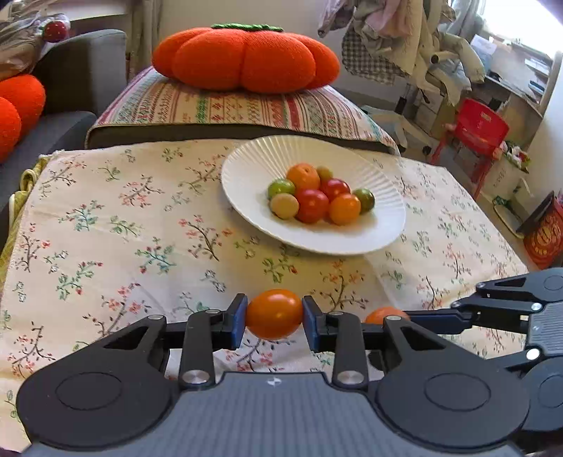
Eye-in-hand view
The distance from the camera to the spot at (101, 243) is 22.1 cm.
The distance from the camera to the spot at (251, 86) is 36.5 cm.
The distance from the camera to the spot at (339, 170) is 33.9 cm.
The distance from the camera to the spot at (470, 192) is 119.5 cm.
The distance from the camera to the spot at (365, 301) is 23.2 cm.
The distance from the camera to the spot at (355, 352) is 7.3 cm.
